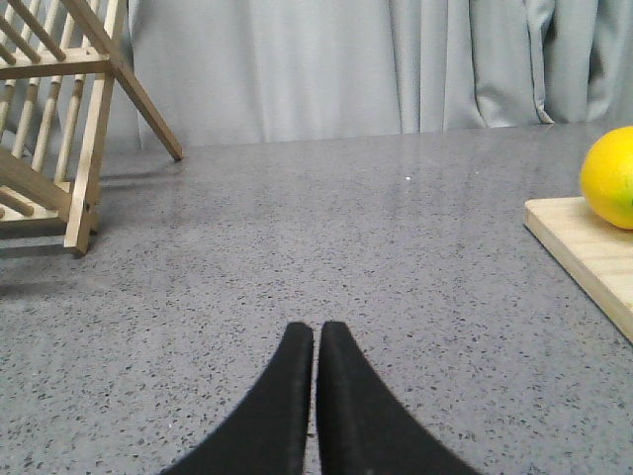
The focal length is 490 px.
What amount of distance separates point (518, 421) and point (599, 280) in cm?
10.8

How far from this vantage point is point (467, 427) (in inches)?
8.10

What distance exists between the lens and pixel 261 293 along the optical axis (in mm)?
317

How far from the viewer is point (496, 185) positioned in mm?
469

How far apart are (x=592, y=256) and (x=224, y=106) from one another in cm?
52.3

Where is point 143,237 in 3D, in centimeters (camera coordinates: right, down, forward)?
(-14.7, 1.7, 41.5)

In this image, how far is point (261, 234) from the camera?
0.405 meters

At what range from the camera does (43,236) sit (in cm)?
43.6

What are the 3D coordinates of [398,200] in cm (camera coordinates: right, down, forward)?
(7.5, -1.6, 45.3)

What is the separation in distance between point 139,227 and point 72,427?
23.7 centimetres

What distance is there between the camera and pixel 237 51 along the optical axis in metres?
0.659

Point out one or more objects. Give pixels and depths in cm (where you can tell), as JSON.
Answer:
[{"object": "lemon", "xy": [612, 178], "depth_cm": 29.8}, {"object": "wooden dish rack", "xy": [59, 119]}]

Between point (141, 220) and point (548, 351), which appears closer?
point (548, 351)

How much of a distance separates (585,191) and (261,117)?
471 millimetres

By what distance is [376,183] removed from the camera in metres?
0.501

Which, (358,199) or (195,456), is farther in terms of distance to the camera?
(358,199)

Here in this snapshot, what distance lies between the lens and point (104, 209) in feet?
1.606

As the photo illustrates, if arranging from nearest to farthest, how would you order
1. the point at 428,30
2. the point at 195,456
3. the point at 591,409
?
the point at 195,456 → the point at 591,409 → the point at 428,30
